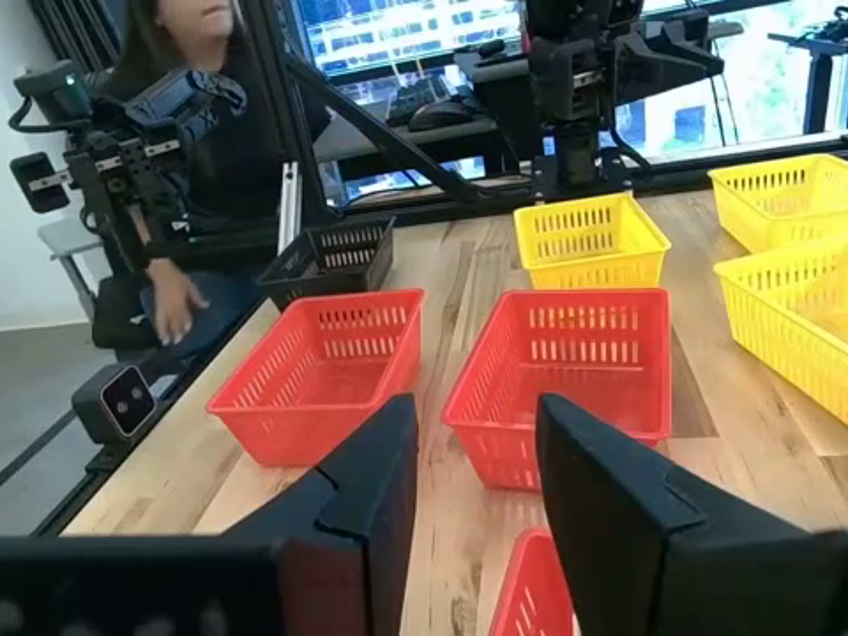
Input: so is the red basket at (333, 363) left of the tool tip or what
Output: yes
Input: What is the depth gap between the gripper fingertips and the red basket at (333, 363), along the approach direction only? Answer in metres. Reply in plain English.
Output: The gripper's remaining advance to be level with the red basket at (333, 363) is 0.352 m.
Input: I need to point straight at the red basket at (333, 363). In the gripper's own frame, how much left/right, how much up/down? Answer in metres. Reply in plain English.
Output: To line the gripper up with the red basket at (333, 363) in its own frame, it should move 0.089 m left and 0.152 m down.
